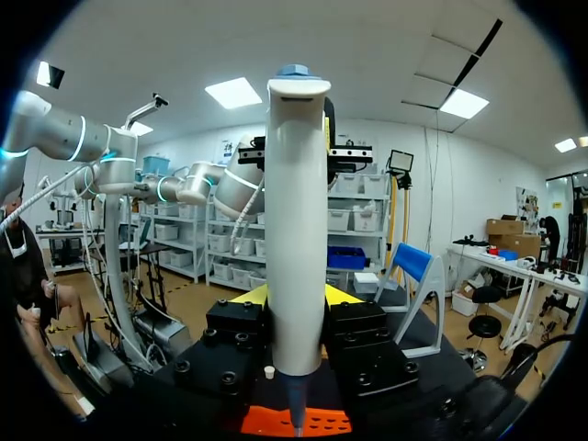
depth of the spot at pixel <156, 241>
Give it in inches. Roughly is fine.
Roughly 109in
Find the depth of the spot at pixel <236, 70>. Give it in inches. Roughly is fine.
Roughly 64in
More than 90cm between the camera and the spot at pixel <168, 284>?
Yes
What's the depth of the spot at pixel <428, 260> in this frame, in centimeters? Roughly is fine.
Roughly 36cm
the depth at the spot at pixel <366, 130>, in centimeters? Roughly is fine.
Roughly 261cm
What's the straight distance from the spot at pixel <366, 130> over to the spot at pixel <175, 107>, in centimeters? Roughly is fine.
Roughly 301cm
